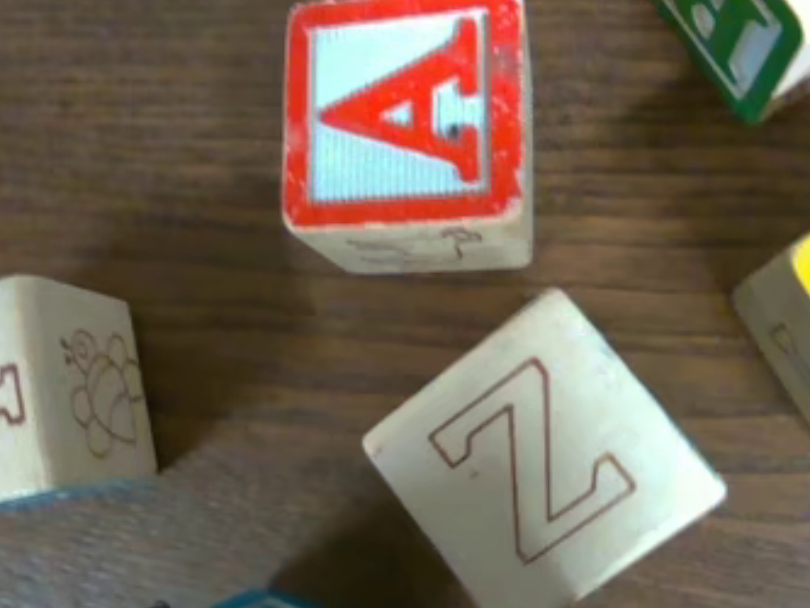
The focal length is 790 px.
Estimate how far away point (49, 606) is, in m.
0.139
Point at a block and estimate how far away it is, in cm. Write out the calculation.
Location: (546, 473)
Edges: (464, 357), (619, 572)
Apparent size = √((619 - 464)² + (572 - 357)²) = 265 px
True size ≈ 3.0 cm
Distance from the camera = focal length × true size / apparent size = 790 × 3.0 / 265 = 8.9 cm
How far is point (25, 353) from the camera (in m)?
0.109
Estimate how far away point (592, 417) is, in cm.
8.9
